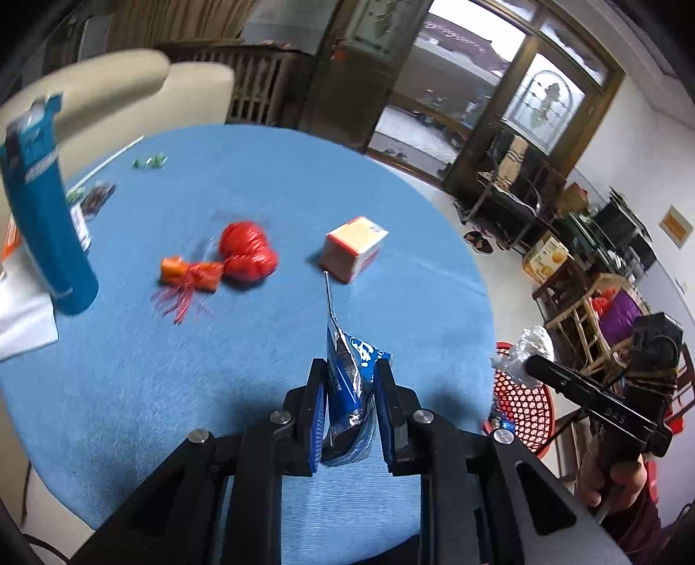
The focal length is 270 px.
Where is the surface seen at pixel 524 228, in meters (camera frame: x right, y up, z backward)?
(1.606, 0.633, -1.973)

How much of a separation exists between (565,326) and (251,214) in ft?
6.934

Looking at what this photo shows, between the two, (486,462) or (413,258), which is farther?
(413,258)

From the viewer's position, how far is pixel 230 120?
1.673m

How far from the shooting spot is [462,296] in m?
0.403

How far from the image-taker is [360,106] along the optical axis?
1.813 m

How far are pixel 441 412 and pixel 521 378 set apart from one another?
4.08 inches

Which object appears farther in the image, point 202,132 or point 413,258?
point 202,132

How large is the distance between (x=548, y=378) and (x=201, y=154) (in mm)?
644

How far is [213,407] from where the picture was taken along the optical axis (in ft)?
0.632

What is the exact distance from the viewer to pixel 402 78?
6.247ft

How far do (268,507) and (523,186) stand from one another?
2.962m

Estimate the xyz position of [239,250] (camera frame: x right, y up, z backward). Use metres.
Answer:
(-0.111, 0.049, -0.257)

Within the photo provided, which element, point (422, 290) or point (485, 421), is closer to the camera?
point (485, 421)

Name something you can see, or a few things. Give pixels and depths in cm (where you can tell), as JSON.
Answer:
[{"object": "red bag", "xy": [248, 250], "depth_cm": 25.7}, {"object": "orange wrapper", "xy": [191, 274], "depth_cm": 23.6}, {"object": "blue bottle", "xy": [44, 209]}, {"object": "blue table", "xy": [261, 196], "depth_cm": 39.5}]

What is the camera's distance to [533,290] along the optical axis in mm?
1918

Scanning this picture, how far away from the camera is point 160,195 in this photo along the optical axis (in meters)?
0.323

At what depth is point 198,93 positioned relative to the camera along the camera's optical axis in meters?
0.537
